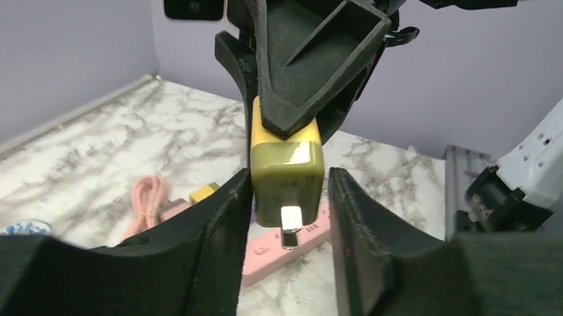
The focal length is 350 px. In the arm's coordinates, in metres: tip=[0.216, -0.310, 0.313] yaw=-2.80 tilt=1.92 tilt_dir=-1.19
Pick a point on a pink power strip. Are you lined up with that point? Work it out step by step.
Pink power strip: at (268, 256)
Going straight down, the gripper lands at: (291, 175)
Gap right in the image ≈ -0.012 m
Gap up in the image ≈ 0.179 m, after correcting for the viewing angle (in raw pixels, the point is below the landing spot)
Image right, in the arm's axes = (cos(yaw), sin(yaw)) = (cos(-2.80), sin(-2.80)) = (-0.942, -0.335)
Image up, in the arm's axes = (-sin(yaw), cos(yaw)) = (0.335, -0.942)
Move = gap right × image right + gap up × image up = -0.012 × (-0.942, -0.335) + 0.179 × (0.335, -0.942) = (0.071, -0.165) m
New position = tip + move = (0.216, -0.310) + (0.071, -0.165) = (0.287, -0.475) m
Distance to move = √(0.071² + (-0.165)²) = 0.180 m
Lined up (within 0.02 m)? 0.180 ≥ 0.02, so no
